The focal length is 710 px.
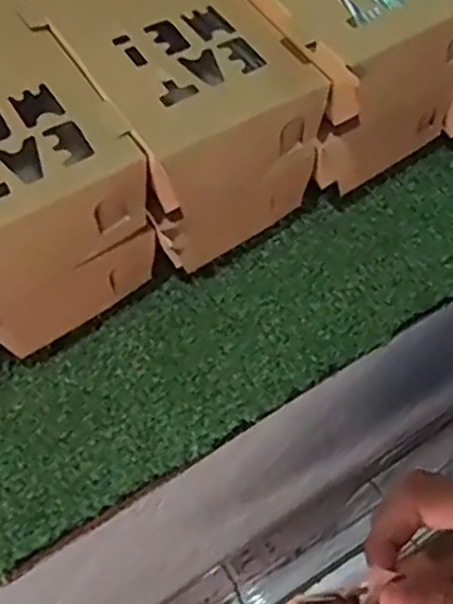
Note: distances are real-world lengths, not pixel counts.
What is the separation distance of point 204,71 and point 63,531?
21.7 cm

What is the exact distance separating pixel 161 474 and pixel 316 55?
207 millimetres

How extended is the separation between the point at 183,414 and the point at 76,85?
6.35 inches

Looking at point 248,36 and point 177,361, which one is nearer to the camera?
point 248,36

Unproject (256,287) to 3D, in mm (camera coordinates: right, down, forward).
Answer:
(17, -8, 382)

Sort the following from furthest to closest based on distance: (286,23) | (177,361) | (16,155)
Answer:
1. (177,361)
2. (286,23)
3. (16,155)

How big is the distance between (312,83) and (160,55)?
0.230ft

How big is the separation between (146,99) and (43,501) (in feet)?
0.616

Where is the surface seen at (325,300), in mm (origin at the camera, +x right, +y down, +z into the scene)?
(52, -1, 374)

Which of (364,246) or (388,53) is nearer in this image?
(388,53)

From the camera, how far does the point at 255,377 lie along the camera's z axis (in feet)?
1.170

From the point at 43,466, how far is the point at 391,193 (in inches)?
9.30

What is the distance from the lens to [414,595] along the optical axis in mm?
295

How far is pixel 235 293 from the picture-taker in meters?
0.382

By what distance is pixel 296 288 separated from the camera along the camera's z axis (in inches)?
14.91

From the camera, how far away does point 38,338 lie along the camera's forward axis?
352 millimetres

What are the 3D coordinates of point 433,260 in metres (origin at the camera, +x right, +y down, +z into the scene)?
(0.113, -0.023, 0.380)

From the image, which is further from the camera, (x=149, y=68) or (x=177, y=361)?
(x=177, y=361)

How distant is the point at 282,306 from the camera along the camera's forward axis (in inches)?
14.72

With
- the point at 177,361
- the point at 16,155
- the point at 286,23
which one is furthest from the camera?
the point at 177,361

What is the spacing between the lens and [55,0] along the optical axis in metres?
0.345

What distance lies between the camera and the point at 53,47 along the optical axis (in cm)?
32.9

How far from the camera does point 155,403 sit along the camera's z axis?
1.165ft
